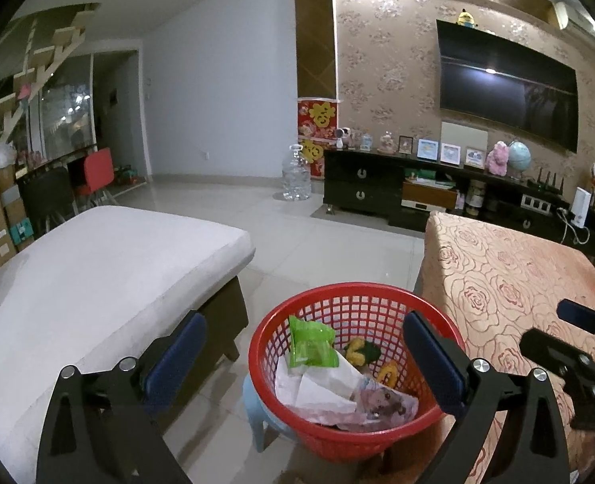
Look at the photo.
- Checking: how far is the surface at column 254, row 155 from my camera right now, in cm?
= 221.9
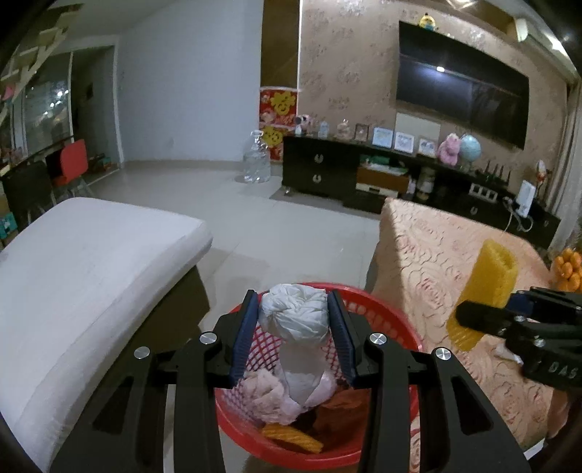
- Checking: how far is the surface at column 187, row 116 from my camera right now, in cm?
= 191.9
